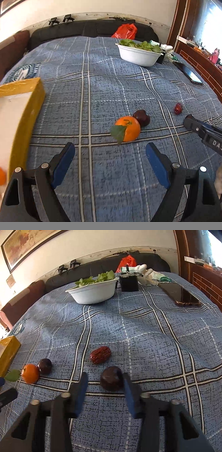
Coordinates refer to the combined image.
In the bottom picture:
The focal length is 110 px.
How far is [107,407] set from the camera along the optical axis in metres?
0.102

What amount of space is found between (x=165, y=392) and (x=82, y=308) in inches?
9.10

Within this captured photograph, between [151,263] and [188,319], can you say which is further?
[151,263]

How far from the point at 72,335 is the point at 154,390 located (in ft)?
0.566

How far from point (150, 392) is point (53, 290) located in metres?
0.746

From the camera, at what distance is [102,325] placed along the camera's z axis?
0.197 metres

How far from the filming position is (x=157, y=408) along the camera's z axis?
0.057 meters

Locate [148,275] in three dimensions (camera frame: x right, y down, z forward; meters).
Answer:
(0.125, -0.217, 0.281)

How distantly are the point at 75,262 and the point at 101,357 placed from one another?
1620mm

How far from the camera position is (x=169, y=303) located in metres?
0.208

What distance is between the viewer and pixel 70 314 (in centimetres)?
25.7

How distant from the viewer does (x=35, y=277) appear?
130.0cm

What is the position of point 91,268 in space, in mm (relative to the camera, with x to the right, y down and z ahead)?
(-234, -970, 1133)

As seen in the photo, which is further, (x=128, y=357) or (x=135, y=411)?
(x=128, y=357)

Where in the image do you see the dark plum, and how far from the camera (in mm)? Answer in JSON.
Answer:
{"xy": [112, 380], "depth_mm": 107}

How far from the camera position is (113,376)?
0.357 feet

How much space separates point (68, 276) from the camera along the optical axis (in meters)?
1.190

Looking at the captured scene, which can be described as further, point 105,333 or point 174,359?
point 105,333
